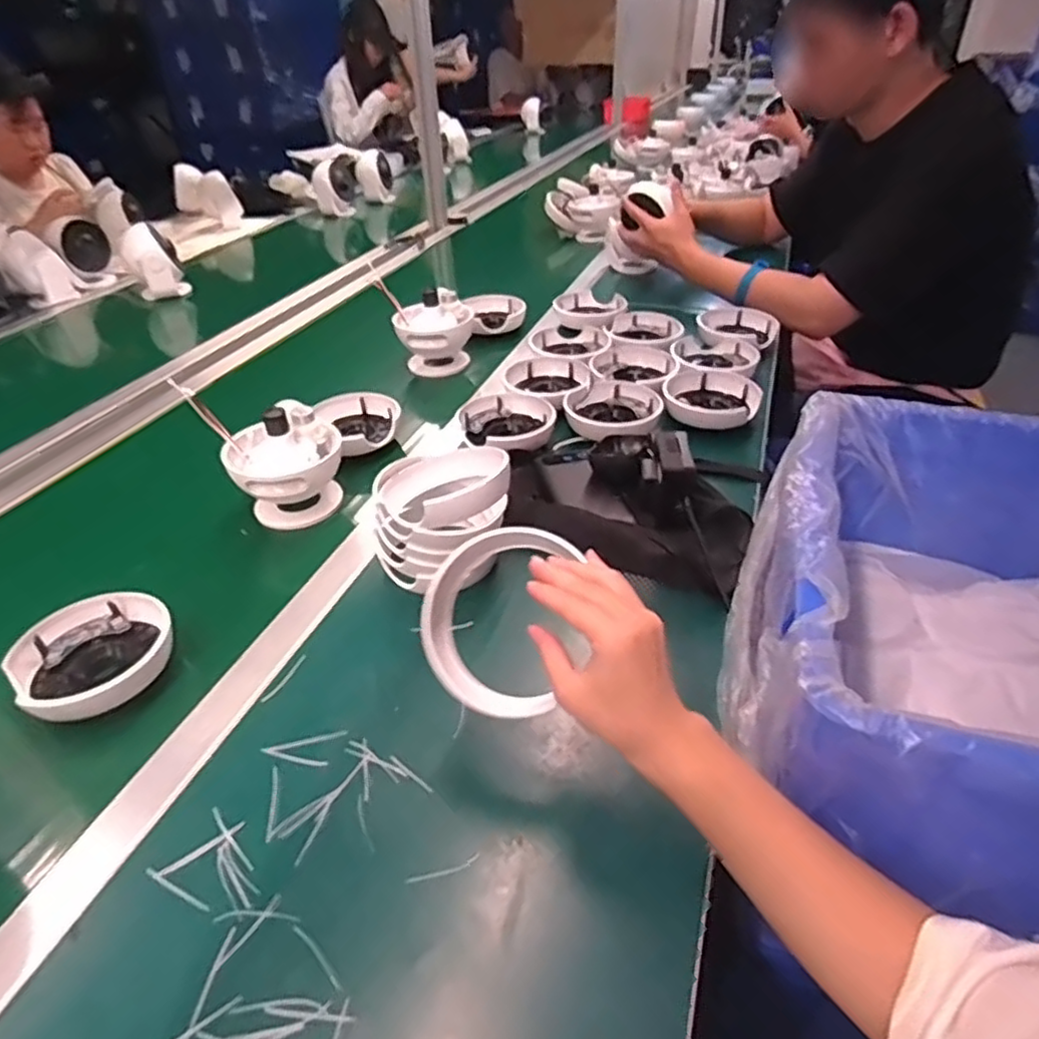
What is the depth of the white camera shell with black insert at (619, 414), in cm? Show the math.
Endpoints: (564, 415), (662, 400)
Physical span ≈ 12.3 cm
Span in the image = √((662 - 564)² + (415 - 400)²) = 99 px
Focal length ≈ 670 px
Distance = focal length × physical span / span in the image = 670 × 12.3 / 99 = 83.2 cm
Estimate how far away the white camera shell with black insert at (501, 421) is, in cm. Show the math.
Endpoints: (459, 411), (553, 430)
Physical span ≈ 11.6 cm
Span in the image = √((553 - 459)² + (430 - 411)²) = 96 px
Distance = focal length × physical span / span in the image = 670 × 11.6 / 96 = 81.0 cm
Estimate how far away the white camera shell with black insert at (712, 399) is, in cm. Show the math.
Endpoints: (661, 393), (762, 402)
Physical span ≈ 12.7 cm
Span in the image = √((762 - 661)² + (402 - 393)²) = 101 px
Distance = focal length × physical span / span in the image = 670 × 12.7 / 101 = 84.2 cm
